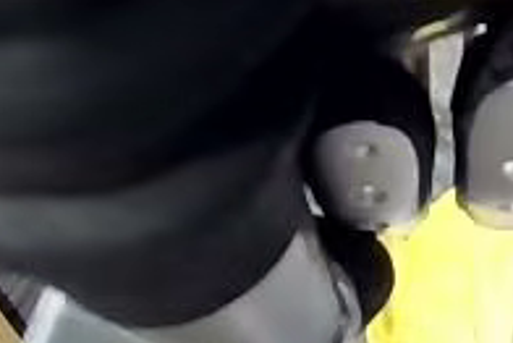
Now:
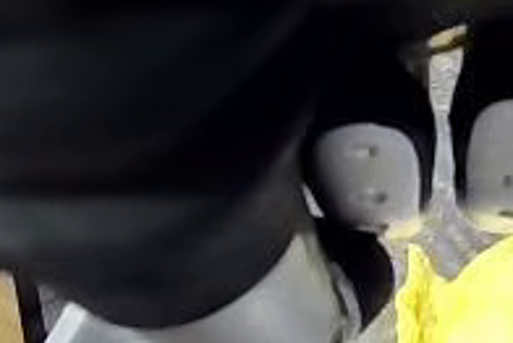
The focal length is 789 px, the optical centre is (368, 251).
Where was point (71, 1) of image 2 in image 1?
on the gripper
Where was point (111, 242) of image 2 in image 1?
on the gripper
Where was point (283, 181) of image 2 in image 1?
on the gripper
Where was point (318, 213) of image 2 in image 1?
on the gripper
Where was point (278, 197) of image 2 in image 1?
on the gripper
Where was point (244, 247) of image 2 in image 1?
on the gripper
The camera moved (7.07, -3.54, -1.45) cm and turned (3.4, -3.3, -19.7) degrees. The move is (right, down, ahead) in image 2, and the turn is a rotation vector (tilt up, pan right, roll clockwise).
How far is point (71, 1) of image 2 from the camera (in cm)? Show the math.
Same point in image 1: it moves with the camera, so can't triangulate
Estimated depth ~ 5.3 cm
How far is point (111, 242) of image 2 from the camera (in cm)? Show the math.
Same point in image 1: it moves with the camera, so can't triangulate
Estimated depth ~ 7.1 cm
